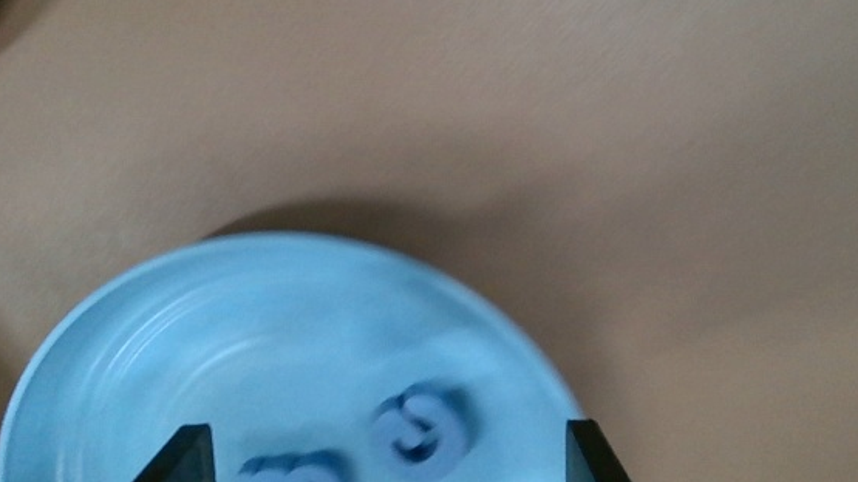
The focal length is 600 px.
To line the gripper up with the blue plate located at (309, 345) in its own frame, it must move 0.011 metres up.
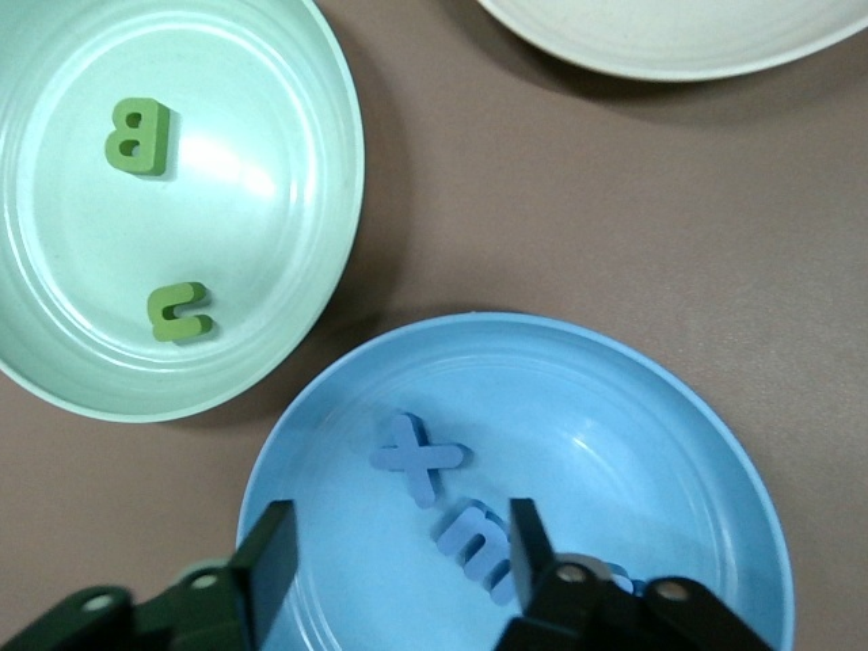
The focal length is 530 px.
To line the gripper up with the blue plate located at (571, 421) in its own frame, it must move 0.019 metres up.
